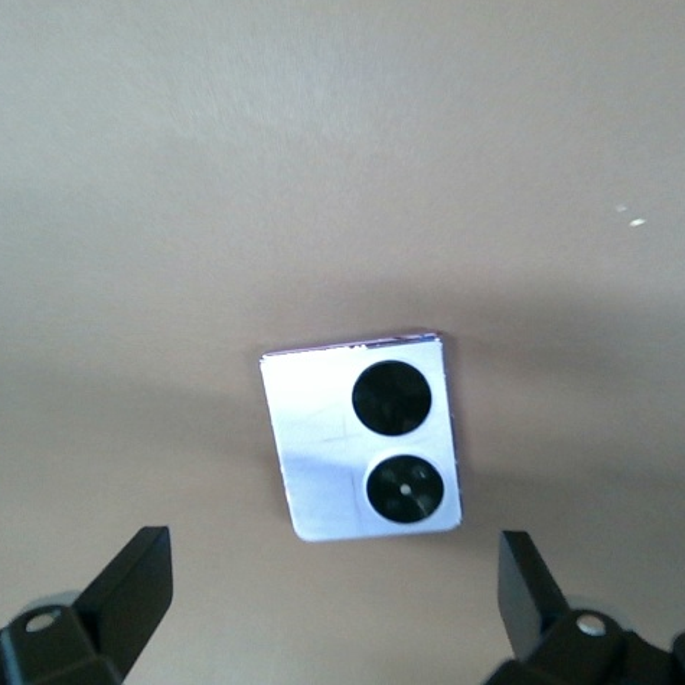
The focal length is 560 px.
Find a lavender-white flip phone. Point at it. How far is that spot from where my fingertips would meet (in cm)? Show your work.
Where the fingertips would meet: pixel (340, 544), depth: about 16.4 cm
Lavender-white flip phone: pixel (361, 436), depth: about 23.3 cm
Ahead = object depth - fingertip depth = 23.3 - 16.4 = 6.9 cm
Right of the fingertips: about 0.4 cm
Down from the fingertips: about -2.0 cm
Distance = sqrt(ahead^2 + right^2 + down^2) = sqrt(6.9^2 + 0.4^2 + (-2.0)^2) = 7.2 cm
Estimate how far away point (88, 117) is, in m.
0.23
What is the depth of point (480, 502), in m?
0.25
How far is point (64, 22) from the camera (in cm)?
22.1
